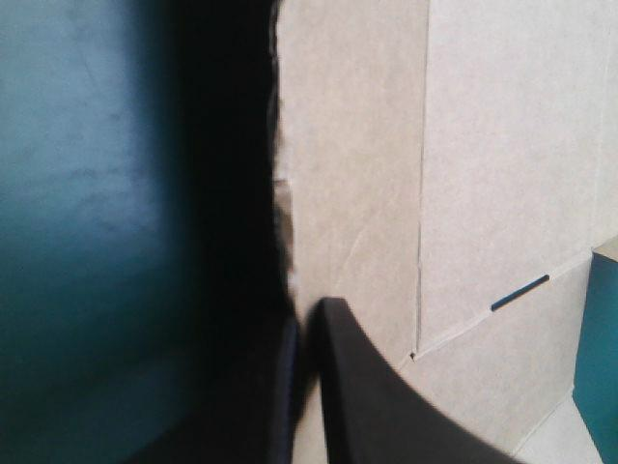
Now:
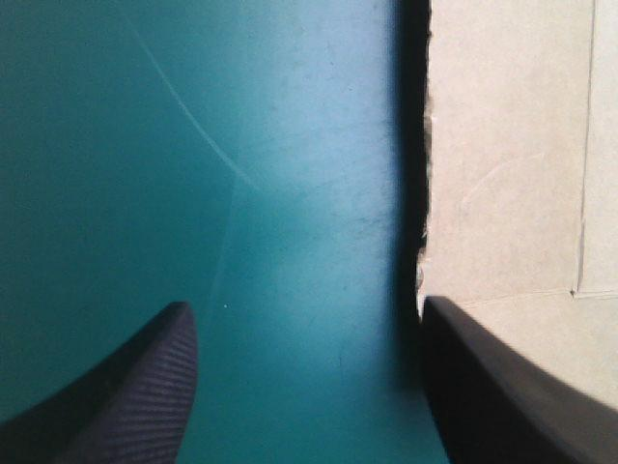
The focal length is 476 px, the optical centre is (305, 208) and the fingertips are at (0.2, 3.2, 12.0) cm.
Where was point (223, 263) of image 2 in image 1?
out of view
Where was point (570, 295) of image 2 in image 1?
[410, 359]
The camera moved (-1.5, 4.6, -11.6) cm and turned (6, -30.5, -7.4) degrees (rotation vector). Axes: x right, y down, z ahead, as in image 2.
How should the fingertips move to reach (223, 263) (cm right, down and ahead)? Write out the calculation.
In image 1: out of view, so can't triangulate
Estimated depth: about 23.5 cm
Right of the camera = (x - centre x) * depth / focal length = (223 - 305) * 23.5 / 476 = -4.0 cm
Down from the camera = (y - centre y) * depth / focal length = (263 - 208) * 23.5 / 476 = 2.7 cm
Offset = (right, down, depth) - fingertips = (-4.0, 2.7, 23.5) - (0.2, 3.2, 12.0) = (-4.2, -0.5, 11.5) cm
Between the fingers? no
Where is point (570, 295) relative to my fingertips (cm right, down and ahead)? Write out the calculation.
In image 1: (410, 359)
Lens distortion: small
Corrected for the turn = (410, 359) rotated by (-6, 30.5, 7.4) degrees = (726, 515)
Disparity in y = 515 - 295 = 220 px
Pixels from centre = 515 - 208 = 307 px
Depth = (focal length * move down - pixels from centre * move ahead) / disparity = (476 * 4.6 - 307 * (-11.6)) / 220 = (2189.6 - (-3561.2)) / 220 = 5750.8 / 220 = 26.1 cm
Right of the camera: about 14.3 cm
Down from the camera: about 4.7 cm
Offset = (right, down, depth) - fingertips = (14.3, 4.7, 26.1) - (0.2, 3.2, 12.0) = (14.1, 1.5, 14.1) cm
Between the fingers? no
